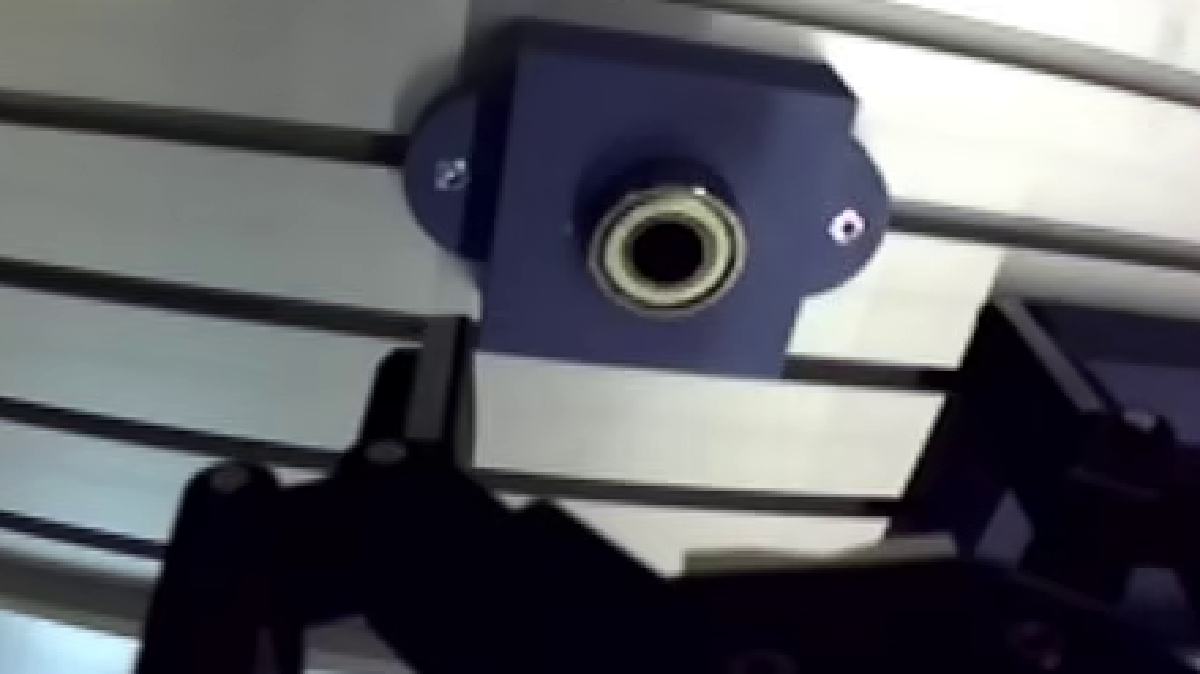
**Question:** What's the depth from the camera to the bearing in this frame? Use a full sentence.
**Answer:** From where the picture was taken, the bearing is about 22.5cm away.

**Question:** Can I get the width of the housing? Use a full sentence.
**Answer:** The real width of the housing is roughly 7.7cm.

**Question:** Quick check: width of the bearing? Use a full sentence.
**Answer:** The real width of the bearing is roughly 3.2cm.

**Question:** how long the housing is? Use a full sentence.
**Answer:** Lengthwise, the housing comes in at around 11.8cm.

